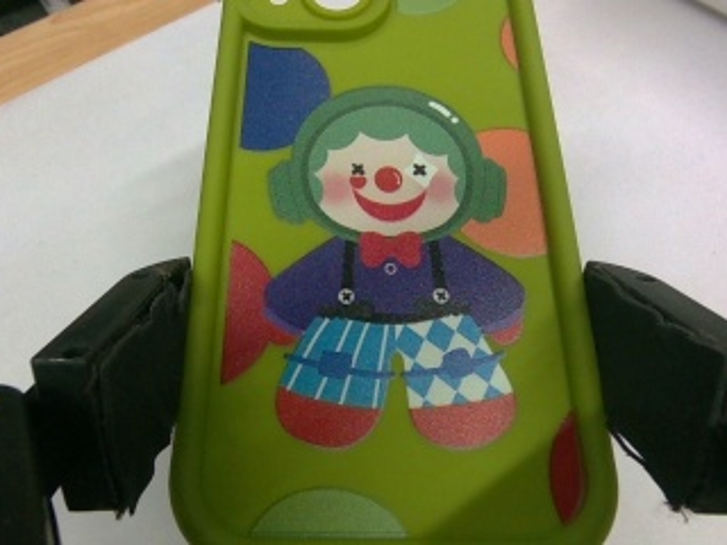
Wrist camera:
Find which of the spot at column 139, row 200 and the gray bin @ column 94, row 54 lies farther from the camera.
not in view
